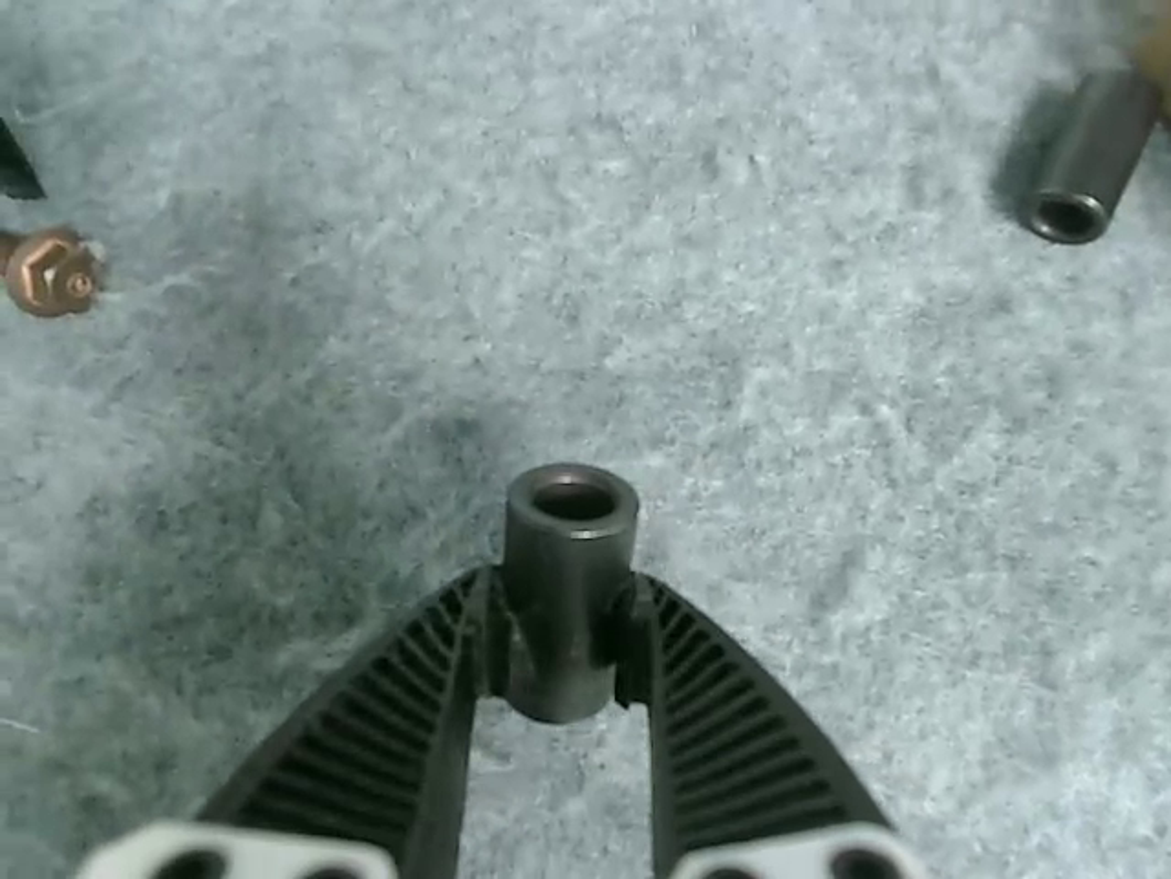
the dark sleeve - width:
2.0cm
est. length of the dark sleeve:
4.1cm
